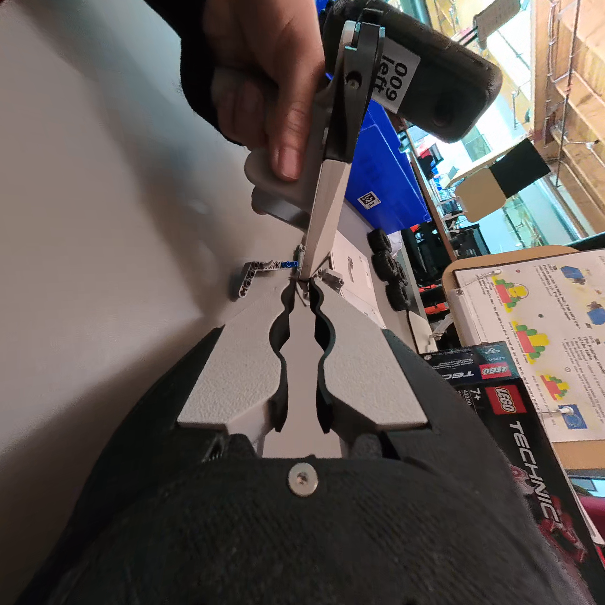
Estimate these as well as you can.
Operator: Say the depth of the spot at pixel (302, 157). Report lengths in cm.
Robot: 14.0 cm, roughly.
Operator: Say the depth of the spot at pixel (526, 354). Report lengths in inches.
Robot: Estimated at 15.7 in.
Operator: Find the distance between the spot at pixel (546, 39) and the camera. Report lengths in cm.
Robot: Around 417.2 cm.
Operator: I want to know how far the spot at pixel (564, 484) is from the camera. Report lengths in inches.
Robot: Approximately 9.8 in.
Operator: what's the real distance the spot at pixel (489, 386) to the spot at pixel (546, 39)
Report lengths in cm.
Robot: 699.1 cm or so.
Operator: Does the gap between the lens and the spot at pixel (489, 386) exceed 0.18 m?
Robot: Yes
